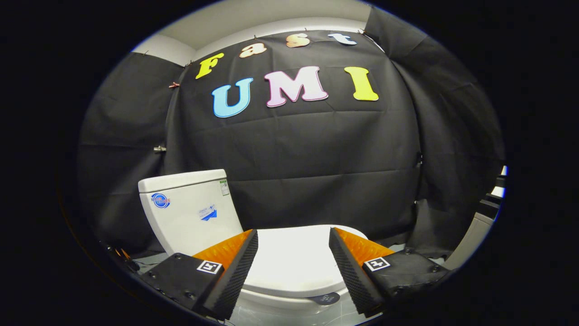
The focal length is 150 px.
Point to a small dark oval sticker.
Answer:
(326, 298)

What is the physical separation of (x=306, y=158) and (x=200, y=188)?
0.553m

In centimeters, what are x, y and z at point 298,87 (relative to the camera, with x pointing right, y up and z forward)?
(2.9, 57.0, 77.4)

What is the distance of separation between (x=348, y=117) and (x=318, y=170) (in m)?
0.375

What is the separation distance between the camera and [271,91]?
2.635 ft

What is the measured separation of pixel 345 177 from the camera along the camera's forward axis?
2.509 feet

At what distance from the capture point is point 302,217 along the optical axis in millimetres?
817

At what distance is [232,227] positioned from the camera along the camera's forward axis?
491mm

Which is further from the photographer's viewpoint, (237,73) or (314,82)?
(237,73)

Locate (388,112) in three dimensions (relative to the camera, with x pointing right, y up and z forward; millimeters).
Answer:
(568, 383, 691)

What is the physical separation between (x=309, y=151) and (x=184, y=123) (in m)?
1.058

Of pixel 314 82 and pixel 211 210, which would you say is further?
pixel 314 82

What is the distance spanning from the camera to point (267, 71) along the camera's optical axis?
800 mm

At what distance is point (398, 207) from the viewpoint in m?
0.718

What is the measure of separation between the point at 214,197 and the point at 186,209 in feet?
0.434

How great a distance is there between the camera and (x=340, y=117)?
748mm

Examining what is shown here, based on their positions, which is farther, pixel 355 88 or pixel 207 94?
pixel 207 94

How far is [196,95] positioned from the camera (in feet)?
2.968
